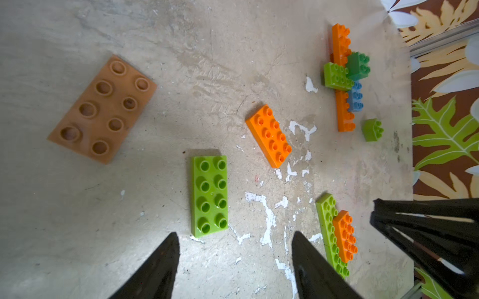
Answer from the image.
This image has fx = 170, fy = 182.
Give the two-axis move, ignoring depth, that centers the gripper on the brown brick seen at (102, 109). (in cm) left by 8.7 cm, up by 5.9 cm
Along the approach vector, what's the offset from the TCP to the loose lime brick seen at (210, 194), in cm? 5.1 cm
In the wrist camera image, what side-to-side and up-down translation aligns the tool tip with the spare orange brick seen at (270, 136), in cm? right by 3.6 cm, up by 1.5 cm
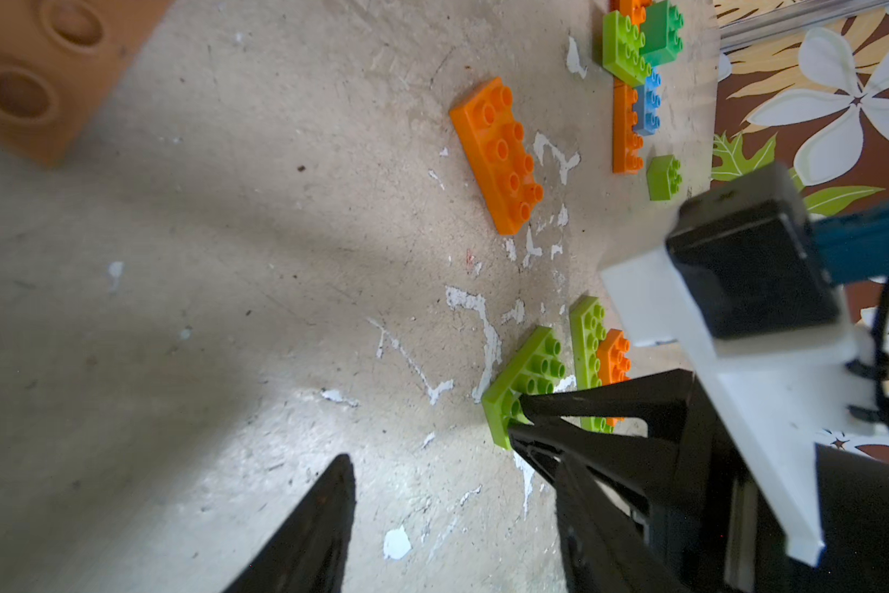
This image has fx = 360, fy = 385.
Give the two-axis move, ignoring depth, that centers the gripper on the loose orange brick seen at (498, 155). (in cm) right by 1.8 cm, up by 5.7 cm
Along the approach vector, what's the offset from the TCP to the loose orange brick seen at (498, 155), in cm? 10.5 cm
In the wrist camera image, what side-to-side and up-down translation aligns the tool tip with the brown brick seen at (28, 46), in cm? left by 7.8 cm, up by 9.2 cm
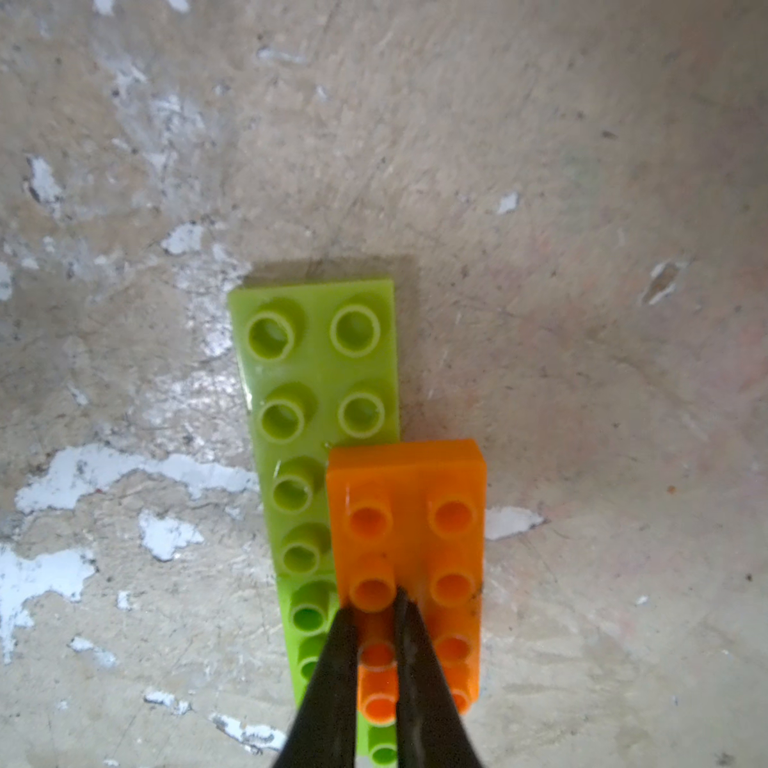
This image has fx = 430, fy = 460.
Give the two-axis move, ignoring depth, that centers the gripper on the orange brick seen at (409, 532). (in cm) right by 0.7 cm, up by 2.4 cm
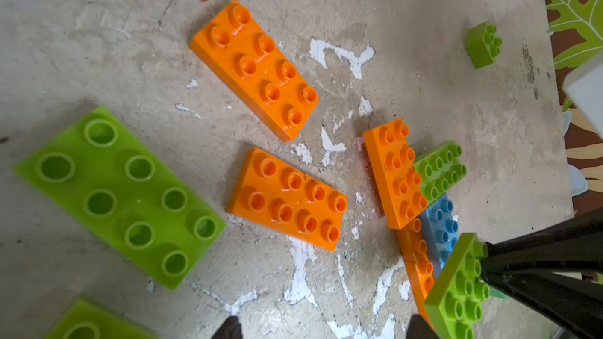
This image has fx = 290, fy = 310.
Give the two-axis move, ignoring depth, that centers the gripper on the small lime square seen at (484, 44). (in cm) right by 16.4 cm, up by 6.2 cm
